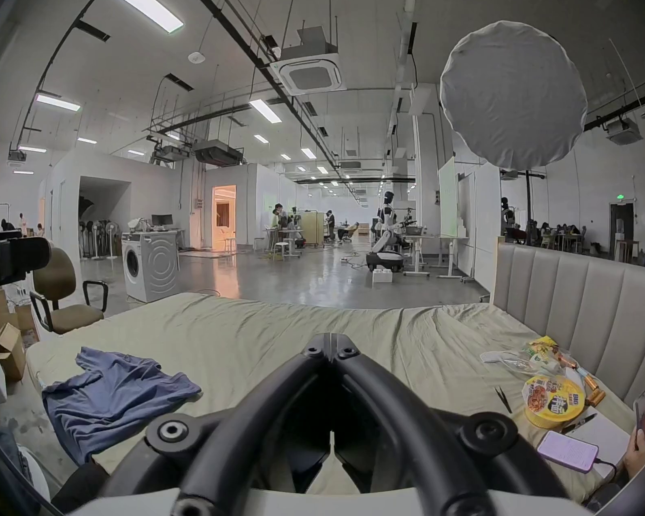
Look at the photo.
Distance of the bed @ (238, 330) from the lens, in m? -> 0.92 meters
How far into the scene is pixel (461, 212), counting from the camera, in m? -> 3.75 meters
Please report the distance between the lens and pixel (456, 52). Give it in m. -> 0.67 meters
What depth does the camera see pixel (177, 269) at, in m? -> 2.66 meters
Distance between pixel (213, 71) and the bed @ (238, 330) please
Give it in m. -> 6.88 meters
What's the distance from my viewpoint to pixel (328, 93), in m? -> 5.95 meters
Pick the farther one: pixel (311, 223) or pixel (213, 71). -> pixel (311, 223)
